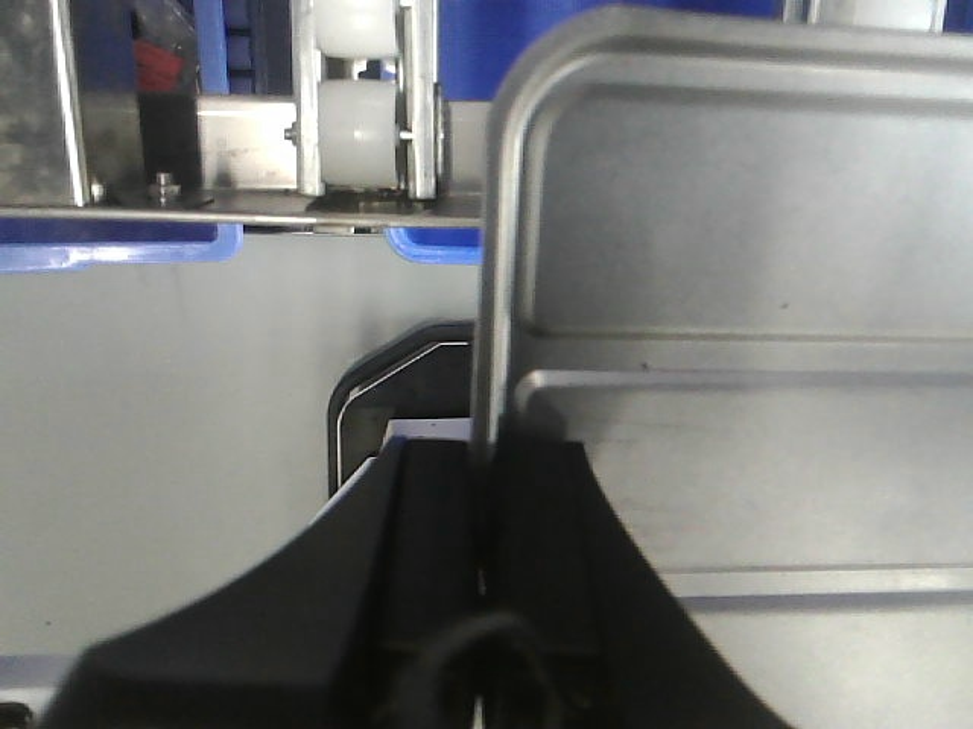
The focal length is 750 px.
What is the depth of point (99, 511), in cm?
98.0
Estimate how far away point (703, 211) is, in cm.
12.1
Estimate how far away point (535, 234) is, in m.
0.118
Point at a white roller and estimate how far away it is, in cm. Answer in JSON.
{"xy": [356, 110], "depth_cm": 22.8}
